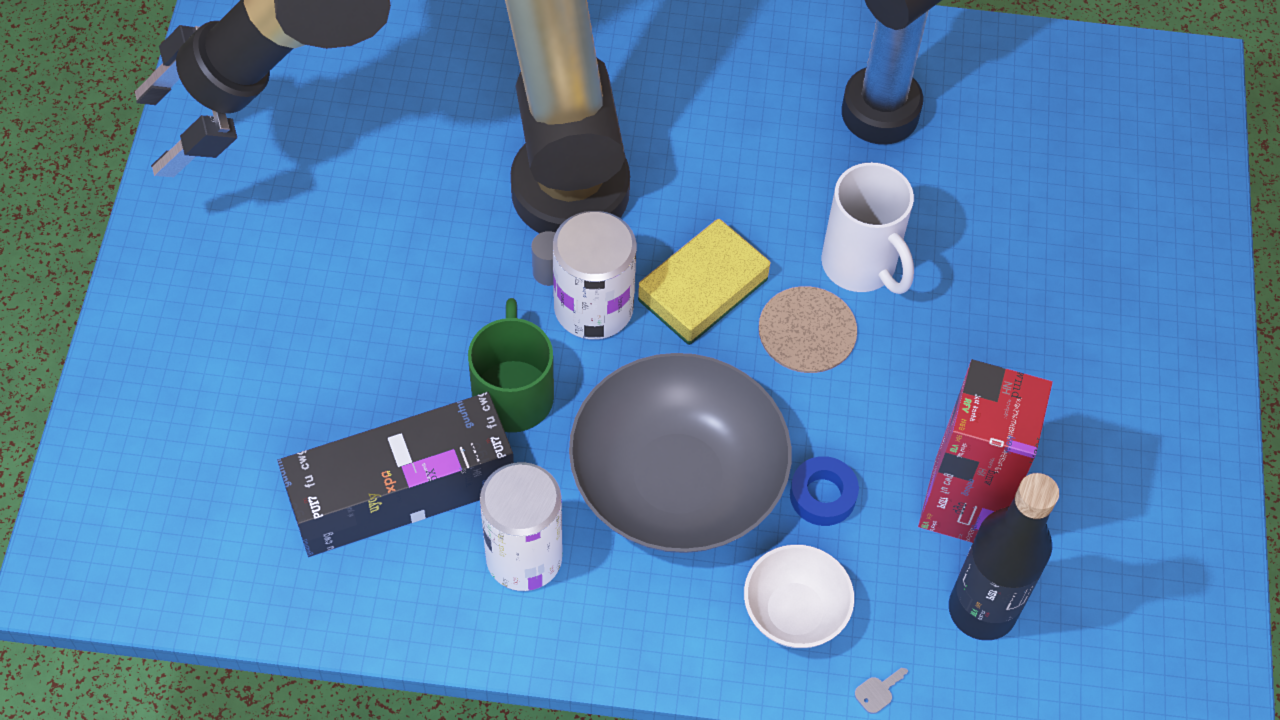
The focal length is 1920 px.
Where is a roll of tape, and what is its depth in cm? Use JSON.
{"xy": [829, 473], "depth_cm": 169.5}
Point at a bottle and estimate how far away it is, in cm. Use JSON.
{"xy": [1005, 562], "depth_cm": 151.0}
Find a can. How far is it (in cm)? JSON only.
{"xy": [594, 274], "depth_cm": 167.8}
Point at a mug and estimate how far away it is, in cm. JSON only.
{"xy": [512, 367], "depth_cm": 175.1}
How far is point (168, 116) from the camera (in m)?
1.884
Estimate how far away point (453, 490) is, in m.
1.651
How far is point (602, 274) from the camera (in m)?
1.678
